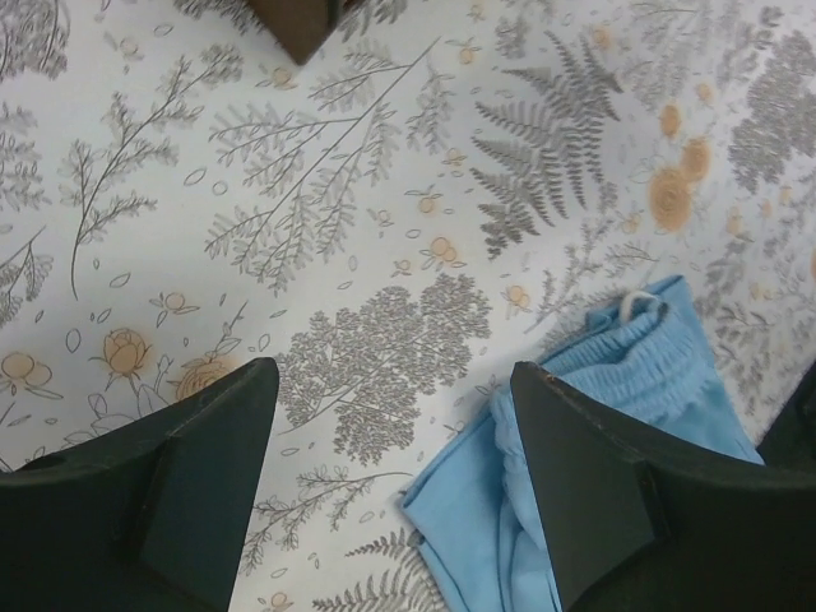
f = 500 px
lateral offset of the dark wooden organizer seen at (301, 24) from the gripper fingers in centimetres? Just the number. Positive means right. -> -4.1
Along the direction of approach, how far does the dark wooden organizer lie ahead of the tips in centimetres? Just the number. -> 14.6
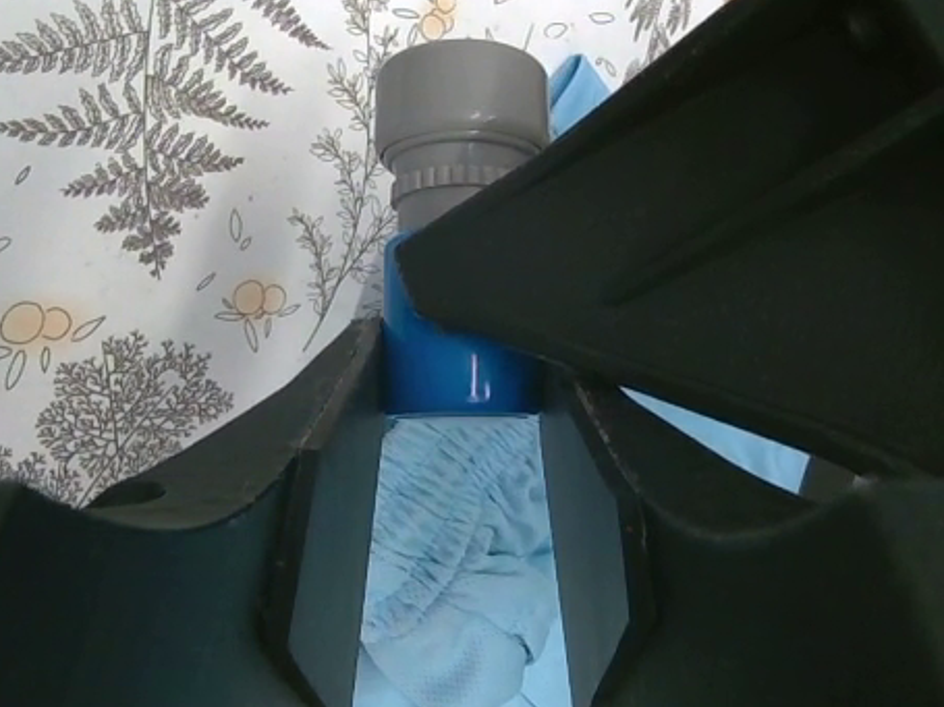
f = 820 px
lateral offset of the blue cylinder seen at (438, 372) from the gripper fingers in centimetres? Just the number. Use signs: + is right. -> -0.3
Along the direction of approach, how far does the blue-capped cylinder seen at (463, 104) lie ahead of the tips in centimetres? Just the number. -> 1.9
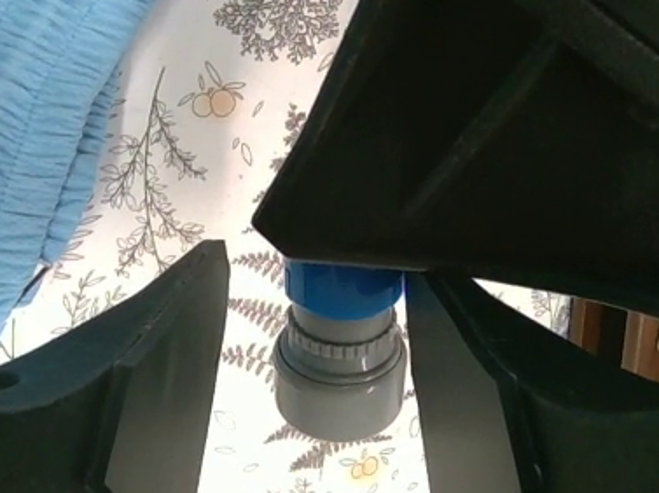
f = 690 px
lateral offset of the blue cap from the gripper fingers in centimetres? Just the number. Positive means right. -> +0.4
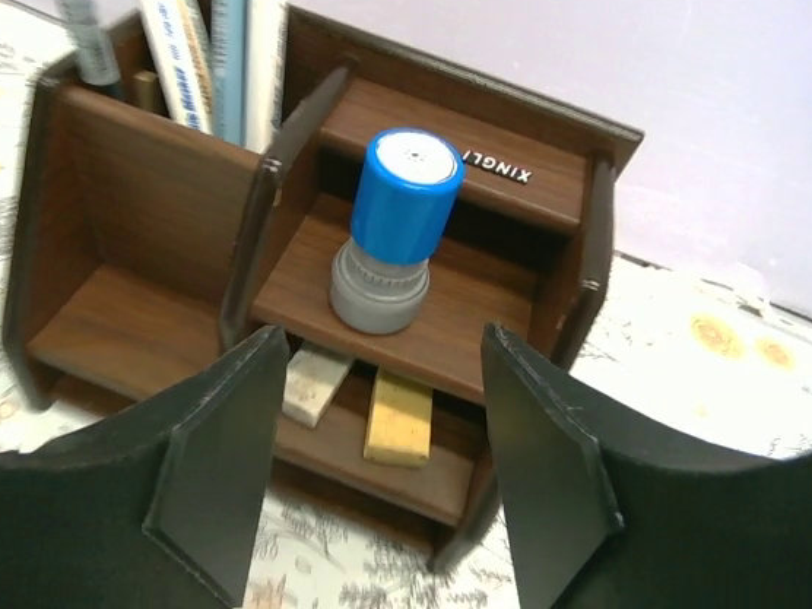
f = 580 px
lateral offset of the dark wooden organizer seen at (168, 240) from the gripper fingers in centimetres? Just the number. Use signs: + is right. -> -7.9
